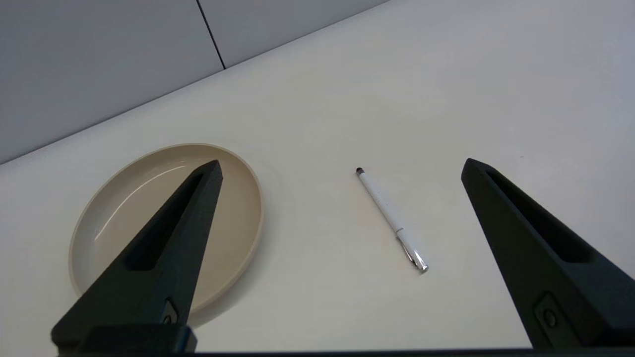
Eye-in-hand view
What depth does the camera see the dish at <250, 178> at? 376mm.
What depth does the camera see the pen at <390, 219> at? 354mm.
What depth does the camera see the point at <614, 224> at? 329mm.
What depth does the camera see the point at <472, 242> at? 334mm.
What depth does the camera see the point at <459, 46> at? 508mm.
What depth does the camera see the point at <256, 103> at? 481mm.
